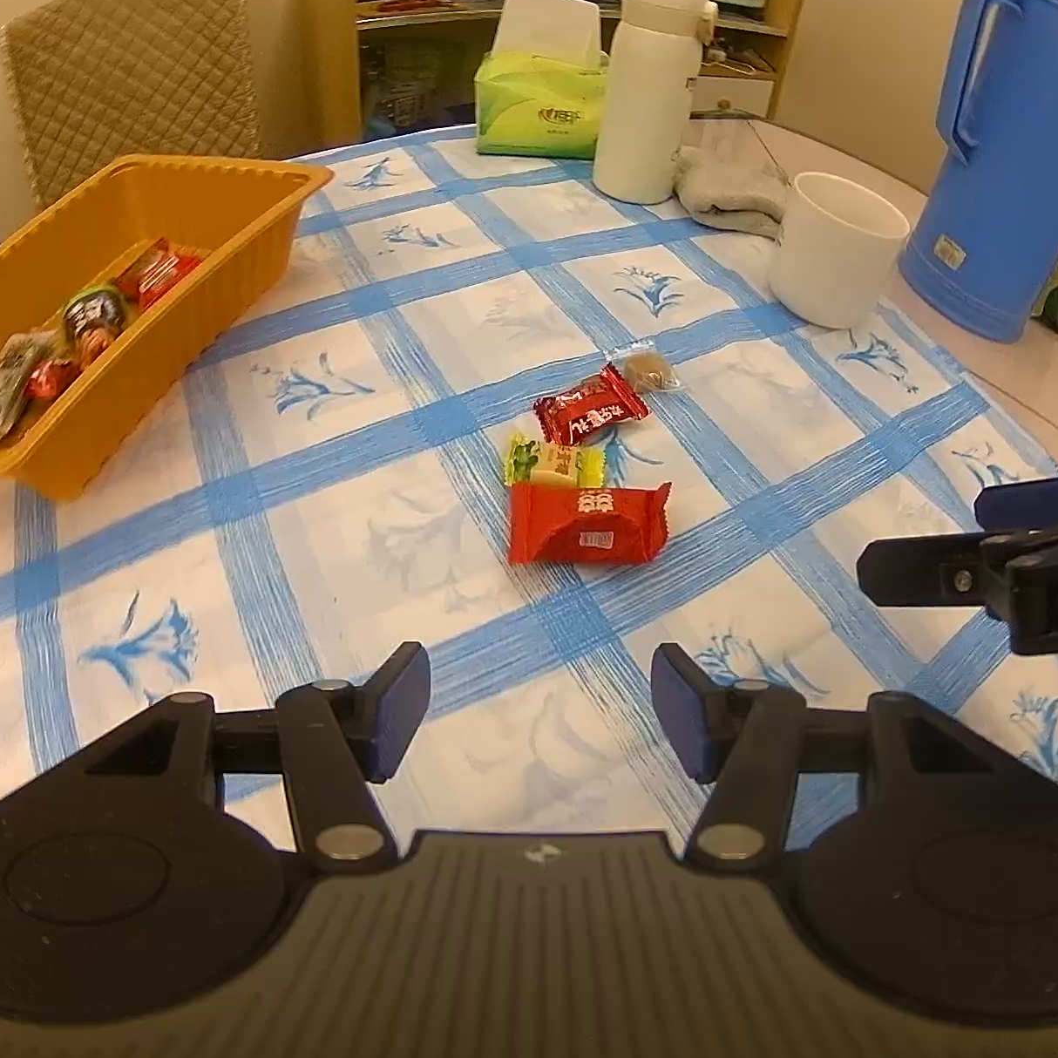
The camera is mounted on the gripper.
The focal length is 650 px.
Q1. The red candy at (555,525): how wide in centimetres? Roughly is fine. Say it as you would aloud.
A1. Three centimetres

Q2. Any idea how far the orange basket at (226,211) is from the red candy at (555,525) in centimetres? Roughly is fine. Say it as you would aloud.
A2. Thirty-three centimetres

Q3. Which sits closer to the camera, the red candy at (555,525) or the orange basket at (226,211), in this frame?
A3. The red candy

